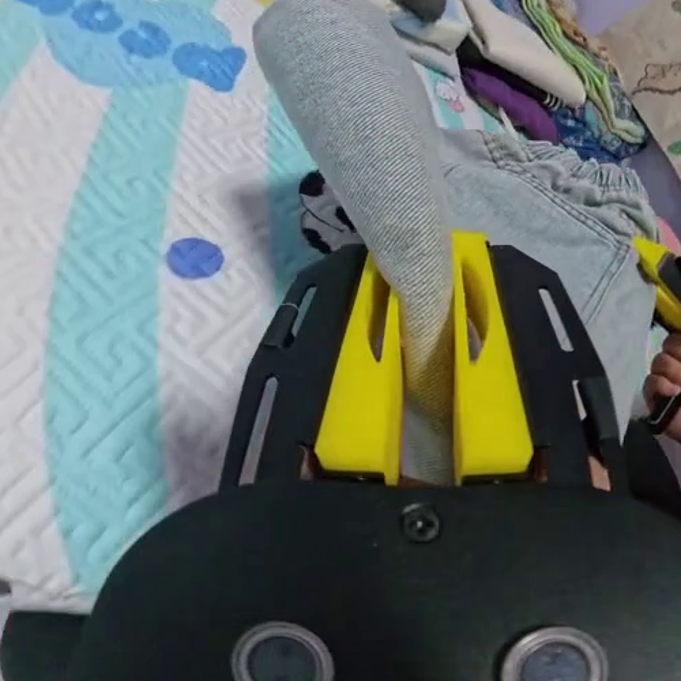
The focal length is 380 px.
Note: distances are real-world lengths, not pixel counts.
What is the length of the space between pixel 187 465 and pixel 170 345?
0.247ft

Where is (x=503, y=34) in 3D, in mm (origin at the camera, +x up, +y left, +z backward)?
(700, -357, -632)

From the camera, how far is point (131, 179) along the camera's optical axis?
26.0cm

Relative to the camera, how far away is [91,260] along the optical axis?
0.231 meters

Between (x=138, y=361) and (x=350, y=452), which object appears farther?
(x=138, y=361)

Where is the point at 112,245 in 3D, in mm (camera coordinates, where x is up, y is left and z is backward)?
(54, 161, -242)

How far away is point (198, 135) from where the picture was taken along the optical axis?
0.303 meters

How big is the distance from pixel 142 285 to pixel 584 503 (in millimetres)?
267

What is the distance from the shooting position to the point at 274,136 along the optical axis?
13.76 inches

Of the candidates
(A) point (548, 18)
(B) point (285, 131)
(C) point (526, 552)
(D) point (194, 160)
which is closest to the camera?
(C) point (526, 552)

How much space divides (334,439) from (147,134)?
317mm

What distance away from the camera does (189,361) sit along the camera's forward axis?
9.91 inches

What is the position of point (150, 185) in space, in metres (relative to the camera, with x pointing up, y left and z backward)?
(0.108, 0.154, -0.268)

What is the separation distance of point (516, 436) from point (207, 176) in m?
0.313

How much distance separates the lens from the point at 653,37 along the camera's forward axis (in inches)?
34.90

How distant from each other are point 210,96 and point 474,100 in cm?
64.3

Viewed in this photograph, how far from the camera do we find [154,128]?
280 millimetres

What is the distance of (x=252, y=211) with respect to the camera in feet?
1.027

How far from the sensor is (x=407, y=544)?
0.054 metres

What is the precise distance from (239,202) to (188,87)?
13.8 cm

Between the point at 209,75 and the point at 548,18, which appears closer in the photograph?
the point at 209,75

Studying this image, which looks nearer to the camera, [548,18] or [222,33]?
[222,33]

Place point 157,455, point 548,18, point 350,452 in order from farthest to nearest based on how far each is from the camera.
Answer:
1. point 548,18
2. point 157,455
3. point 350,452
